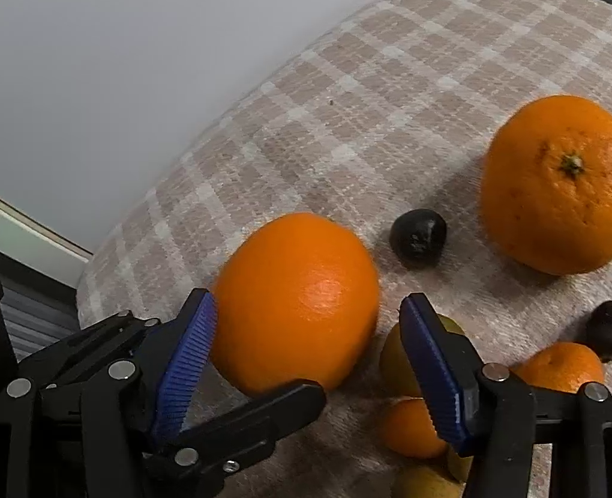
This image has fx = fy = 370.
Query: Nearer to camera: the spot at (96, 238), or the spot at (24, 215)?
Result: spot at (24, 215)
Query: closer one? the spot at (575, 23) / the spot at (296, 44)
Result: spot at (575, 23)
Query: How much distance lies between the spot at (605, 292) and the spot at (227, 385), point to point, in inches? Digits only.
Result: 7.0
